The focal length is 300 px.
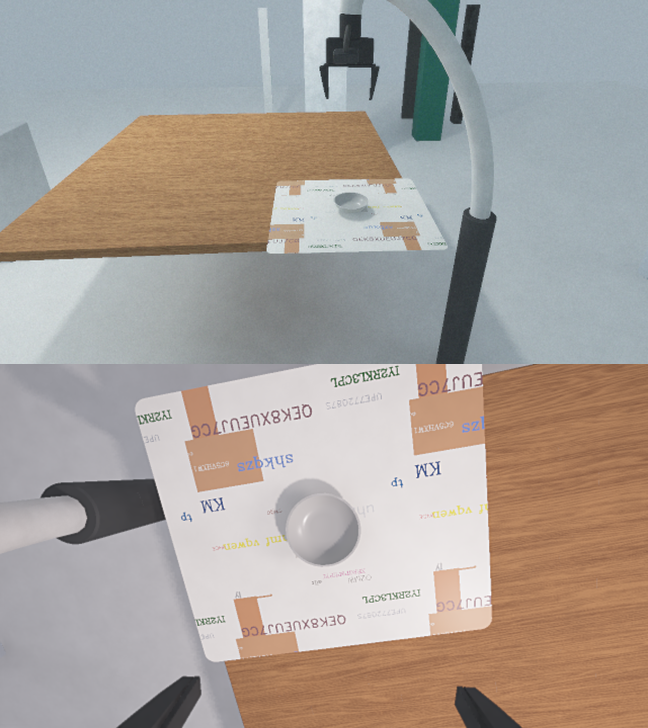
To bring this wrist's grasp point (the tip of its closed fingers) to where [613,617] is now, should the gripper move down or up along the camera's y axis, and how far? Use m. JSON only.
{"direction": "down", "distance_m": 0.047}

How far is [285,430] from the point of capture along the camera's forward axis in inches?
16.37

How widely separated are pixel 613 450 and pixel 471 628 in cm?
30.8

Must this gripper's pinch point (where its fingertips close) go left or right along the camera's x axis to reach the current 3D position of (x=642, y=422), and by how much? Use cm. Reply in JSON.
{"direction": "right", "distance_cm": 41.3}

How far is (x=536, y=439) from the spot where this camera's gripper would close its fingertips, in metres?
0.45

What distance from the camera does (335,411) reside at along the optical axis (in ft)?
1.34

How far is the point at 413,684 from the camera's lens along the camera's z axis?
504 mm

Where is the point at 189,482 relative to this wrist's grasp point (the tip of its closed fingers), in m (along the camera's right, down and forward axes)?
(-0.195, -0.152, 0.309)

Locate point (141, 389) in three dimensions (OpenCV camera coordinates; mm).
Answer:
(-609, -525, 1014)

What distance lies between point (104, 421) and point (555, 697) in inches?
56.27

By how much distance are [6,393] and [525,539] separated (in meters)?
1.58

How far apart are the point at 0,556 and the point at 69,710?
0.72 m

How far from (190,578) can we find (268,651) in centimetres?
17.1

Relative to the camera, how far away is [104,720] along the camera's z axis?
135.1 centimetres

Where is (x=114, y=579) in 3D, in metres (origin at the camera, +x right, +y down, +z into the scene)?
(-0.814, 0.132, 1.185)

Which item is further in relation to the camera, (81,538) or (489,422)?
(81,538)

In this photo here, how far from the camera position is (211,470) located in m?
0.43

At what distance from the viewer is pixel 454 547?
44.5 centimetres

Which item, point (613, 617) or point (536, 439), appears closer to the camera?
point (536, 439)

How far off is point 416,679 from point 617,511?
381mm

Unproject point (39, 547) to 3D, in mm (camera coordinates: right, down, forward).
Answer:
(-1088, 6, 1165)

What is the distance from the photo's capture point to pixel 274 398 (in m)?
0.41

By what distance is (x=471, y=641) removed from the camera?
481mm

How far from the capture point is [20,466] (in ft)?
3.59
